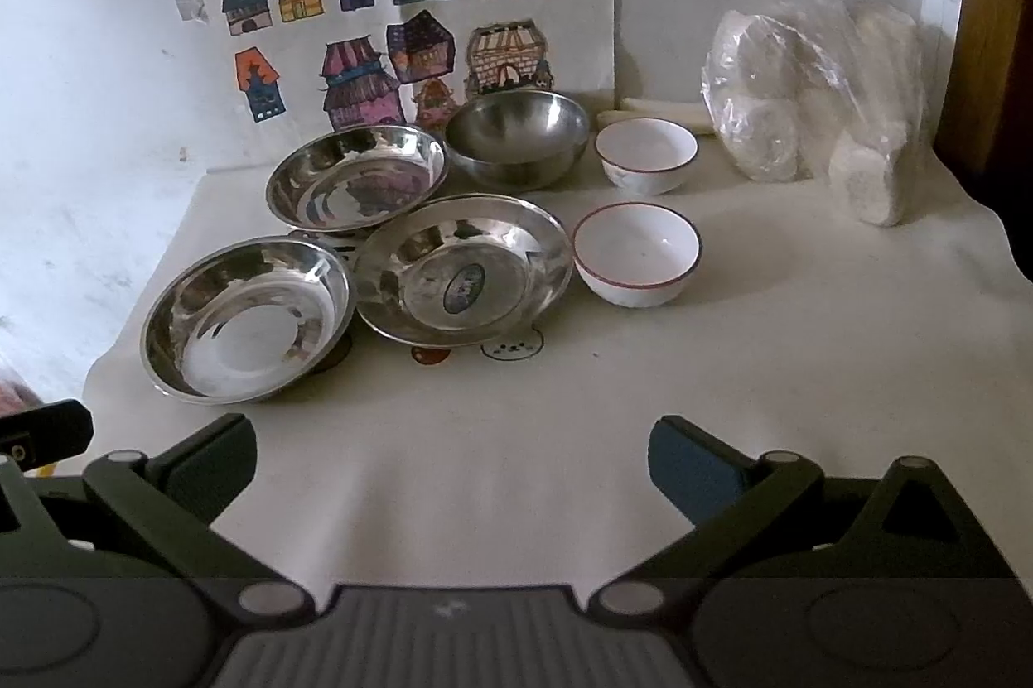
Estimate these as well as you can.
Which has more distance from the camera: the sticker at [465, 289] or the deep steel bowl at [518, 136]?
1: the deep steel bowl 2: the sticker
1: the deep steel bowl
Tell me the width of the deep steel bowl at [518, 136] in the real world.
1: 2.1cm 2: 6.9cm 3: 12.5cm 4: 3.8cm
3: 12.5cm
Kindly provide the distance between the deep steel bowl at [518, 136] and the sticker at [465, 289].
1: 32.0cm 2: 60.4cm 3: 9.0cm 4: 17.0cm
4: 17.0cm
